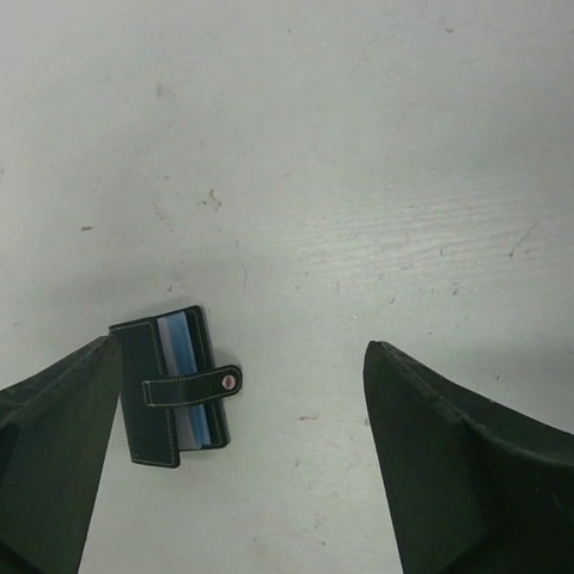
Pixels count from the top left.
Figure out whether the card holder at [164, 395] lies left or right of the hand. Answer in a sentence.
From the hand's current position, the card holder at [164, 395] is to the left.

Robot self-check: advance 50 mm in gripper direction; still short of the card holder at [164, 395]? (Y/N)
Y.

